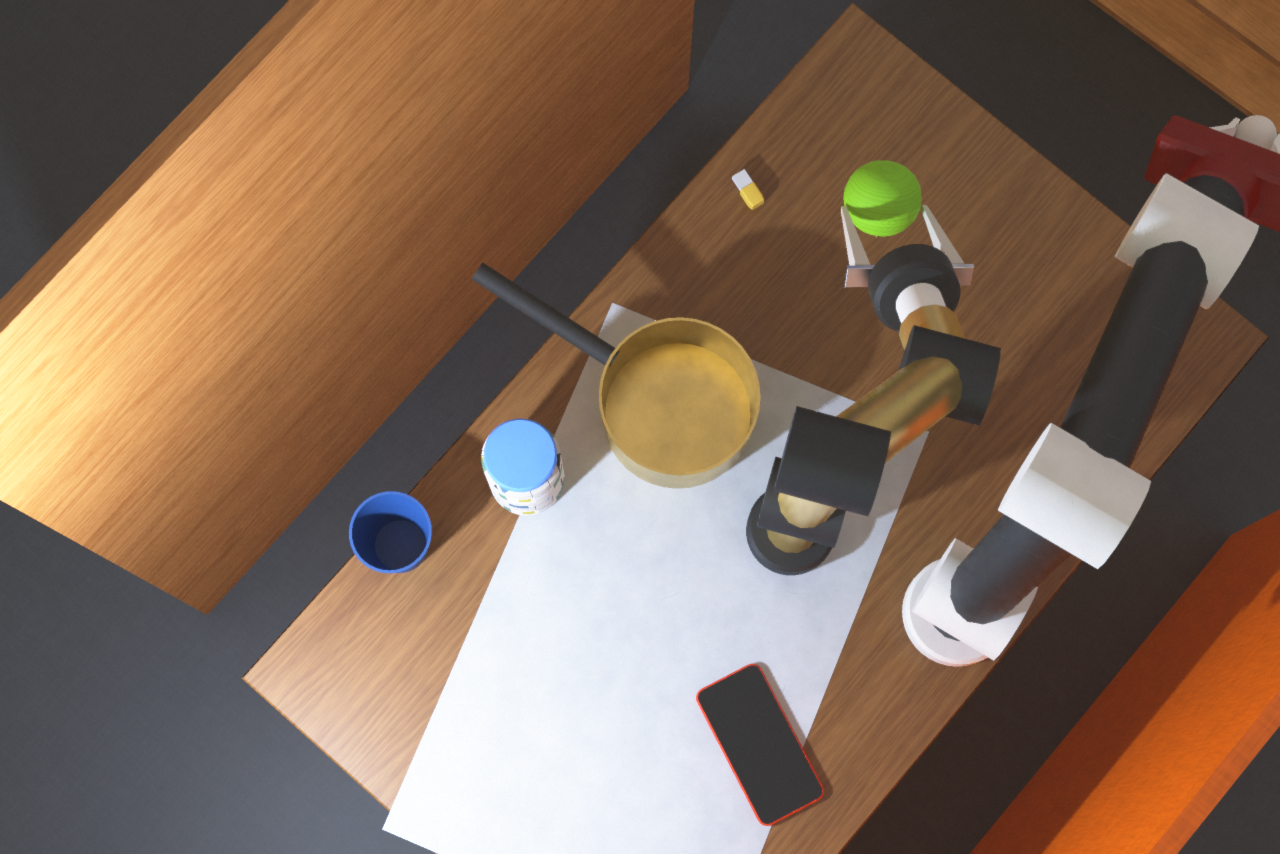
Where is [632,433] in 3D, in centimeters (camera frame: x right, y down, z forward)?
(-0.8, 0.7, 227.8)

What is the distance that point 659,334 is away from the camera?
225.4cm

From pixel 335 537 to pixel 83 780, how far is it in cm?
48.1

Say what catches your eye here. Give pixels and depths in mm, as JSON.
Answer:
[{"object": "pot", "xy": [661, 390], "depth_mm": 2288}, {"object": "phone", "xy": [759, 744], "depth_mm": 2208}]

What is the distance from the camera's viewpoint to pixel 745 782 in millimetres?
2200

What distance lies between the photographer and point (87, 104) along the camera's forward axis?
309.6 cm

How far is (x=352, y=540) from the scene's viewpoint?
2.16m

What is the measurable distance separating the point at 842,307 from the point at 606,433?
1.005 feet

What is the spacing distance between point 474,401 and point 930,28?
34.75 inches

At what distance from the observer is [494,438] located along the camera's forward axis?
2.13 metres

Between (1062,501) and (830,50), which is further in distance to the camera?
(830,50)

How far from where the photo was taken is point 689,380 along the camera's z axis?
7.515 feet

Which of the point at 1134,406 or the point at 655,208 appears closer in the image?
the point at 1134,406

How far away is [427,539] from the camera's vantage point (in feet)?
7.16

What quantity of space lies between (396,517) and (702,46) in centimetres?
115.0

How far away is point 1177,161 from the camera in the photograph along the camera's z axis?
1994mm

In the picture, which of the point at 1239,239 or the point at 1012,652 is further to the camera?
the point at 1012,652

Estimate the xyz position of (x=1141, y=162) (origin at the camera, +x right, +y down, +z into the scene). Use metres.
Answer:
(0.740, -0.390, 3.083)
